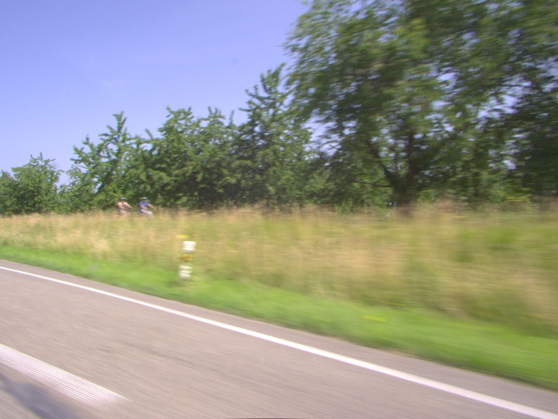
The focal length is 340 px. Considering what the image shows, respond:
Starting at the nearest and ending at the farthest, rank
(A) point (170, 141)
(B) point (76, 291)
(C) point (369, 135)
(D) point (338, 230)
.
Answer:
1. (B) point (76, 291)
2. (D) point (338, 230)
3. (C) point (369, 135)
4. (A) point (170, 141)

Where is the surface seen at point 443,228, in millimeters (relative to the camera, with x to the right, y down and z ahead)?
(3472, 378, 7377)

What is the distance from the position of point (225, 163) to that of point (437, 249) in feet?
65.4

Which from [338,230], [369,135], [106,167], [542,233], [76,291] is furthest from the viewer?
[106,167]

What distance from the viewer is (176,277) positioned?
768cm

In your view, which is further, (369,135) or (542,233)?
(369,135)

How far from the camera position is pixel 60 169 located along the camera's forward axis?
41668 millimetres

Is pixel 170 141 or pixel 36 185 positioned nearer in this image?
pixel 170 141

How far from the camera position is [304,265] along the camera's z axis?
7.80 meters

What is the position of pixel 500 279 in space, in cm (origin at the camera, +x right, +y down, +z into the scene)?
(348, 107, 551)

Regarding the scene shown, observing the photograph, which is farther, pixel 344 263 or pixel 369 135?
pixel 369 135

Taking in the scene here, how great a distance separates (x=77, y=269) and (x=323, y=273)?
6653 mm

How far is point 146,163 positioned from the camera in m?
23.7

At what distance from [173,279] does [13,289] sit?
10.9ft

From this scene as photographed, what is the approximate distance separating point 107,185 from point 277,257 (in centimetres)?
2344

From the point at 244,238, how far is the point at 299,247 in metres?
1.45

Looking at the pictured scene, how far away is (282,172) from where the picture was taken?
2421 centimetres

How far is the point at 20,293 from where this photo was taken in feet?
21.7

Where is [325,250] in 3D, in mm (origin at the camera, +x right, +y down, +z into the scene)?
(1115, 938, 8210)

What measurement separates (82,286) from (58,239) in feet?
32.6

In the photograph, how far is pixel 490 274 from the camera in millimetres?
6078

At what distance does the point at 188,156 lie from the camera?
23706 millimetres

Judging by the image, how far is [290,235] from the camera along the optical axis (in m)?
9.34
